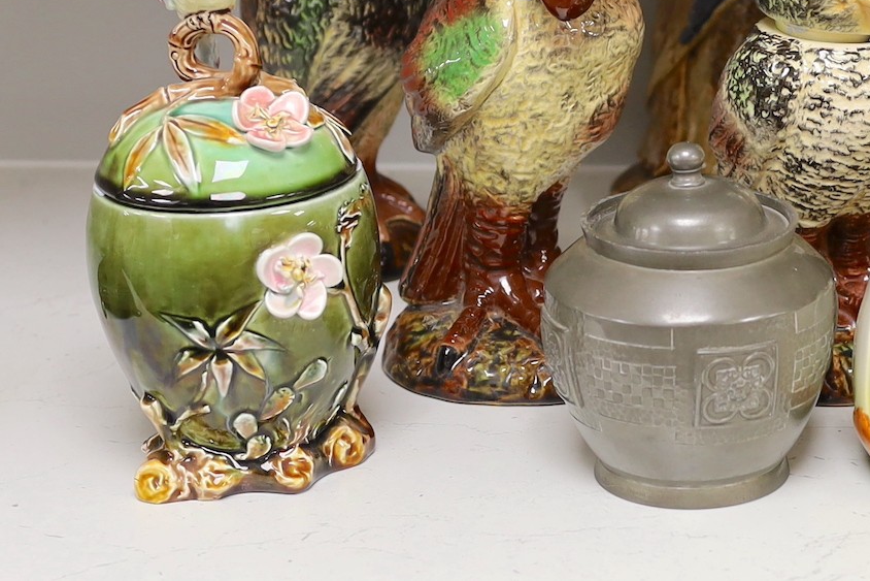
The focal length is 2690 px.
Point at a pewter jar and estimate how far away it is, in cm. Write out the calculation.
Location: (690, 336)
Endpoints: (688, 144), (690, 506)
Size in the image = √((690 − 688)² + (506 − 144)²) = 362 px
Physical size ≈ 15.1 cm
Depth = focal length × physical size / size in the image = 2690 × 15.1 / 362 = 112.2 cm
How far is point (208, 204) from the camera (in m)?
1.114
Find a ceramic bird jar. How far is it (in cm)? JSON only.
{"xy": [234, 254], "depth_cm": 111.6}
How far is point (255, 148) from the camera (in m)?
1.127
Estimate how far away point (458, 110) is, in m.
1.220
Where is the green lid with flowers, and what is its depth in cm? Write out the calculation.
Location: (224, 138)
Endpoints: (108, 144), (348, 135)
Size in the image = √((348 − 108)² + (144 − 135)²) = 240 px
Physical size ≈ 10.1 cm
Depth = focal length × physical size / size in the image = 2690 × 10.1 / 240 = 113.2 cm
